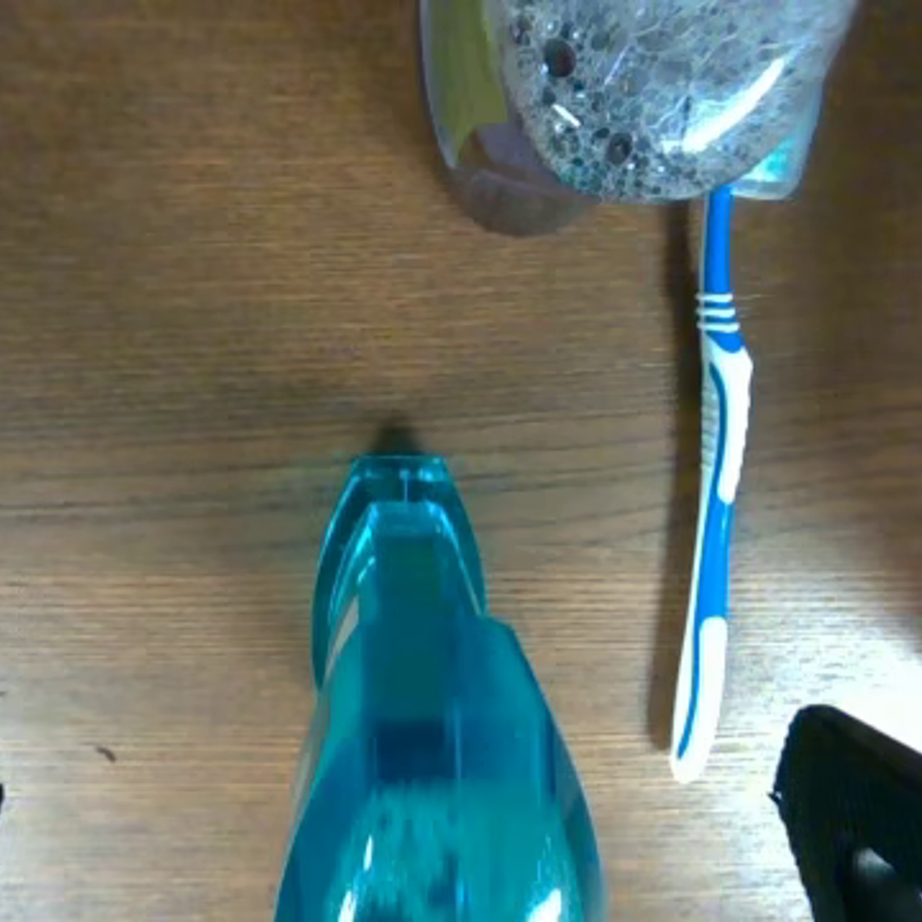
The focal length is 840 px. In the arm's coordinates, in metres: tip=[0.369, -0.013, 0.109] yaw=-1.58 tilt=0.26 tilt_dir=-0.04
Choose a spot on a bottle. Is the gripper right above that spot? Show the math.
Bottle: at (439, 833)
Spot straight below the gripper: (386, 756)
Error right in the image ≈ 0.005 m
Error up in the image ≈ 0.000 m
Image right, in the arm's axes = (cos(yaw), sin(yaw)) = (cos(-1.58), sin(-1.58)) = (-0.009, -1.000)
Image up, in the arm's axes = (-sin(yaw), cos(yaw)) = (1.000, -0.009)
Move = error right × image right + error up × image up = 0.005 × (-0.009, -1.000) + 0.000 × (1.000, -0.009) = (0.000, -0.005) m
Target = tip + move = (0.369, -0.013) + (0.000, -0.005) = (0.369, -0.018) m
Length of the move = √(0.000² + (-0.005)²) = 0.005 m
Lined up (within 0.02 m)? 0.005 < 0.02, so yes
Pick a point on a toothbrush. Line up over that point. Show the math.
Toothbrush: at (726, 398)
Spot straight below the gripper: (386, 756)
Error right in the image ≈ 0.081 m
Error up in the image ≈ 0.029 m
Image right, in the arm's axes = (cos(yaw), sin(yaw)) = (cos(-1.58), sin(-1.58)) = (-0.009, -1.000)
Image up, in the arm's axes = (-sin(yaw), cos(yaw)) = (1.000, -0.009)
Move = error right × image right + error up × image up = 0.081 × (-0.009, -1.000) + 0.029 × (1.000, -0.009) = (0.028, -0.081) m
Target = tip + move = (0.369, -0.013) + (0.028, -0.081) = (0.397, -0.094) m
Length of the move = √(0.028² + (-0.081)²) = 0.086 m
Lined up before moving (within 0.02 m)? 0.086 ≥ 0.02, so no
